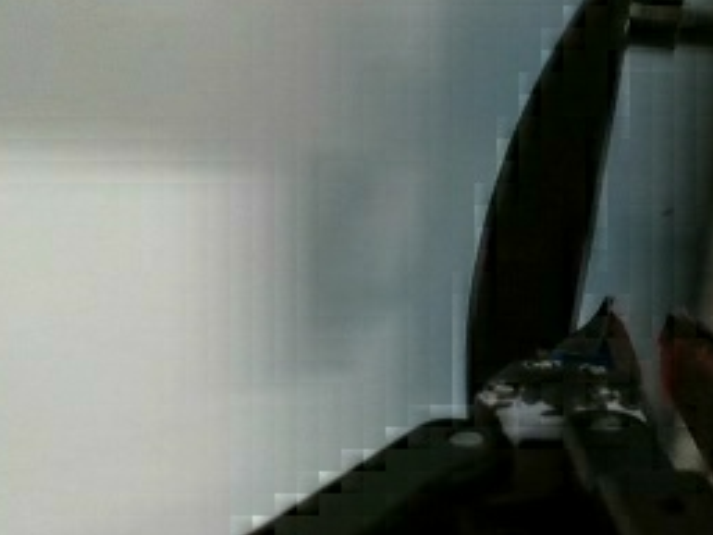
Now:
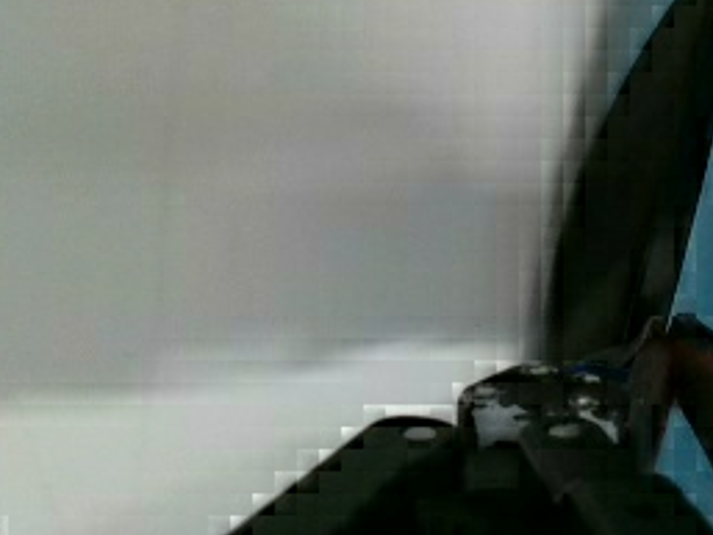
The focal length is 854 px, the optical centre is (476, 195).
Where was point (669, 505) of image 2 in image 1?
on the gripper
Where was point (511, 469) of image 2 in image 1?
on the gripper
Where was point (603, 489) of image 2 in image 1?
on the gripper
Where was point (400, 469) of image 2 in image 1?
on the gripper
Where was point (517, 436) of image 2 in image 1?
on the gripper
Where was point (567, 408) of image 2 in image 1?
on the gripper
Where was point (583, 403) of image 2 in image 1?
on the gripper
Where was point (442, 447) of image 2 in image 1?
on the gripper
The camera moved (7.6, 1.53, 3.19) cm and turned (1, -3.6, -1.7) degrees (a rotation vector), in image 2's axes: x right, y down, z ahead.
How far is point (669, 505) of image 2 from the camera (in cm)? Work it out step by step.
Match in image 1: it moves with the camera, so can't triangulate
Depth by eye ~ 8.5 cm
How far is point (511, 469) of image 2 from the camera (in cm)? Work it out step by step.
Match in image 1: it moves with the camera, so can't triangulate
Depth by eye ~ 10.6 cm
